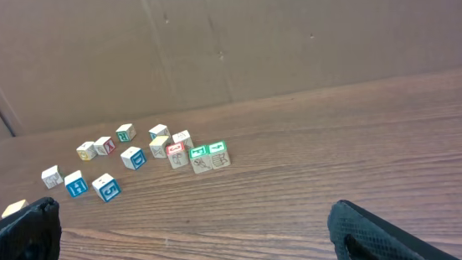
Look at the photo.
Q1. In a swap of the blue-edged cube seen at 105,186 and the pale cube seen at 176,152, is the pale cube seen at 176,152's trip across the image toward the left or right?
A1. left

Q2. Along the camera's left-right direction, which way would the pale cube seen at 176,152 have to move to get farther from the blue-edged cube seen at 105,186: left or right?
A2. right

